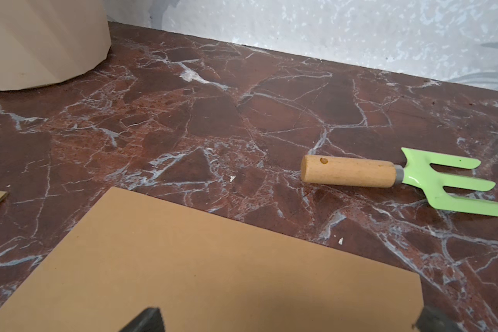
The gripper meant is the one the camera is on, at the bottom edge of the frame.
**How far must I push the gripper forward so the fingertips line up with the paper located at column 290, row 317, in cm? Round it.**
Looks like 4 cm.

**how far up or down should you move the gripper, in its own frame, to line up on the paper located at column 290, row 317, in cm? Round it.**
Move 6 cm down.

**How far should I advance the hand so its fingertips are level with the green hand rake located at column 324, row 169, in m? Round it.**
0.13 m in the pointing direction.

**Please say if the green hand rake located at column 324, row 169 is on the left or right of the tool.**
The green hand rake located at column 324, row 169? right.

